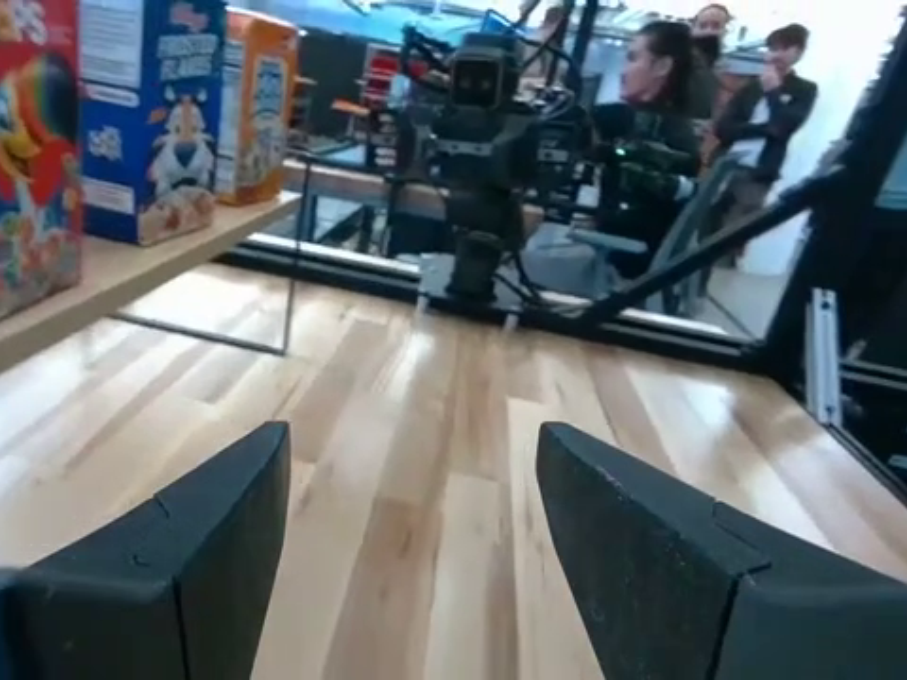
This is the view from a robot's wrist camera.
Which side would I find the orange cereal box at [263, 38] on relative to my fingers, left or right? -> left
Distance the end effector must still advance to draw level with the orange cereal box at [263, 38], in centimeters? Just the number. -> 34.3
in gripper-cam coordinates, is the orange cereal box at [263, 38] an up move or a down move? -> up
